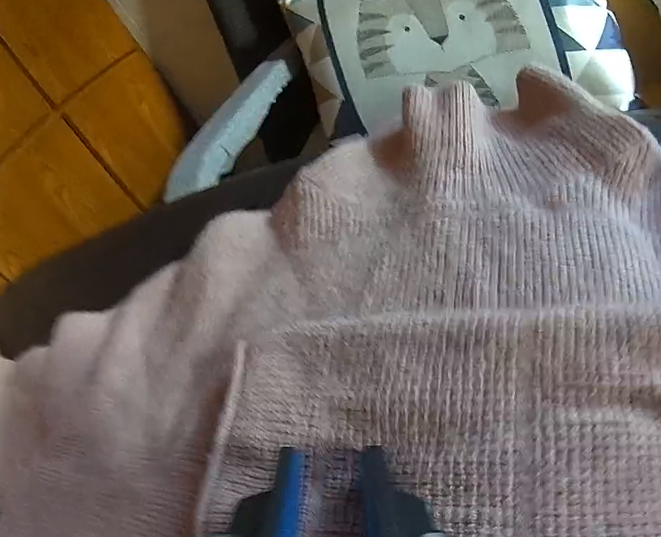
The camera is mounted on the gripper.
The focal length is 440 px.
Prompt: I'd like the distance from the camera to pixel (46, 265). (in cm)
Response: 52.8cm

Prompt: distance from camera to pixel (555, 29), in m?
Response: 0.477m

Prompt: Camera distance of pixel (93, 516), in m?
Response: 0.153m

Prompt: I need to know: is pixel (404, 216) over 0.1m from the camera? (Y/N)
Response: Y

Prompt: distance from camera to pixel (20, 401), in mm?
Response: 250mm

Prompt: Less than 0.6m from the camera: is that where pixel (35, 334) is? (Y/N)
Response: Y

